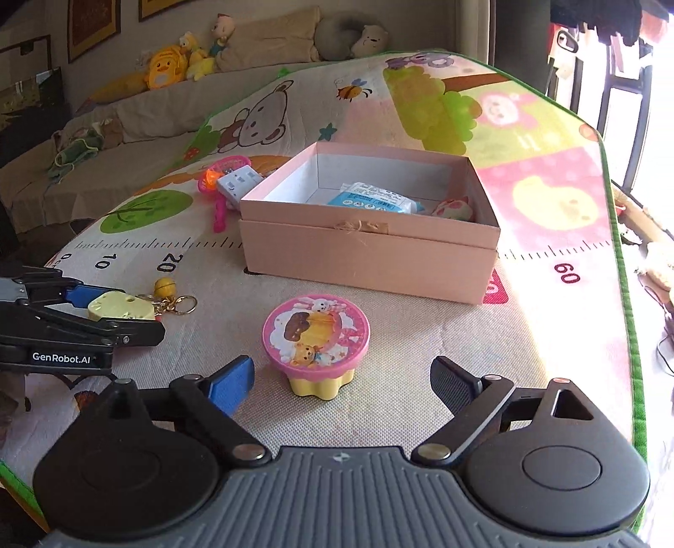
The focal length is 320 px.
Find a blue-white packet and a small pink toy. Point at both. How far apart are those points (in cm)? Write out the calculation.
Blue-white packet: at (371, 198), depth ≈ 28.0 cm
Small pink toy: at (453, 209), depth ≈ 27.7 cm
Offset in the image plane ≈ 7.8 cm
Depth offset = 28.0 - 27.7 = 0.3 cm
Straight-line distance = √(offset in the image plane² + depth offset²) = √(7.8² + 0.3²) = 7.8 cm
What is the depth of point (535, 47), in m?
0.710
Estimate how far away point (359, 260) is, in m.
0.235
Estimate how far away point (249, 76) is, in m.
1.094
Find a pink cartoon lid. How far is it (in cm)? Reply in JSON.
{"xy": [316, 344], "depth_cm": 15.2}
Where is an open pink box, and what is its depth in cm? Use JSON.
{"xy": [367, 249], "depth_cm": 22.8}
